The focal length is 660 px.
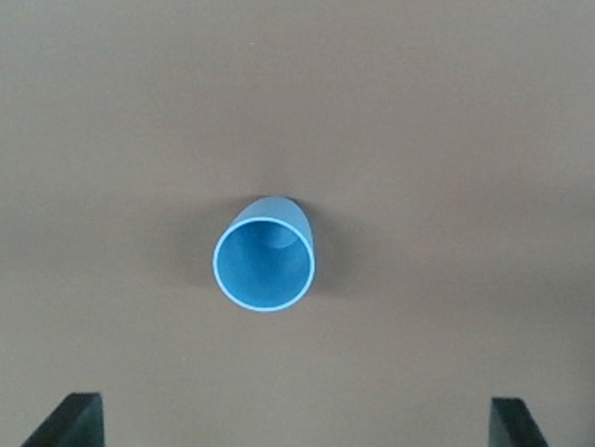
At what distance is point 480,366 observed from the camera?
652 mm

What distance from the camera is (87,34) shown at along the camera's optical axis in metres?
0.574

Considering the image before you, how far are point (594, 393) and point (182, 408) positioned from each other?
415 mm

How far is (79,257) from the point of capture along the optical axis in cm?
64.2

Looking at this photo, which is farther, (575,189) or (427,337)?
(427,337)

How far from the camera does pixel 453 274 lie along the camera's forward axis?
0.623 metres

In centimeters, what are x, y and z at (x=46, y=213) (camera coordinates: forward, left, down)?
(62.9, 23.2, -1.1)

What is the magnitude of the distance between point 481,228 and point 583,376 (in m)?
0.192

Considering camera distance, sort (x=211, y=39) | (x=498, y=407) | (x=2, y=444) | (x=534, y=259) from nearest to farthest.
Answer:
(x=498, y=407), (x=211, y=39), (x=534, y=259), (x=2, y=444)

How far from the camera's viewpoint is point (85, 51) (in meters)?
0.578

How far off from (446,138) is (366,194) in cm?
8.9

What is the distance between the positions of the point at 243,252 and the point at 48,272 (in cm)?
20.2

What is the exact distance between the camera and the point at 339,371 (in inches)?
26.11

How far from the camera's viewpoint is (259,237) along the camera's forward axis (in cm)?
61.1

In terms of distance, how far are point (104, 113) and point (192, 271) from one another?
6.58 inches

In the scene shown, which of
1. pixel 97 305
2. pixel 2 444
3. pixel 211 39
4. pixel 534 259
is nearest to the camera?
pixel 211 39

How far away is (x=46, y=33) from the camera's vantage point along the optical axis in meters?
0.576

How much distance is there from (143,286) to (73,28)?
0.245 m

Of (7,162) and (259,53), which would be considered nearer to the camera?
(259,53)

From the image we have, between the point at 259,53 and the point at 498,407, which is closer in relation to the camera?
the point at 498,407

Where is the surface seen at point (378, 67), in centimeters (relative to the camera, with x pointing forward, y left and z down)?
(56.5, -7.1, -13.7)

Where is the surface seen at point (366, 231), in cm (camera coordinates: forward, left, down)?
(61.5, -6.5, 0.7)

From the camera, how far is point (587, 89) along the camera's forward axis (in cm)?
55.9
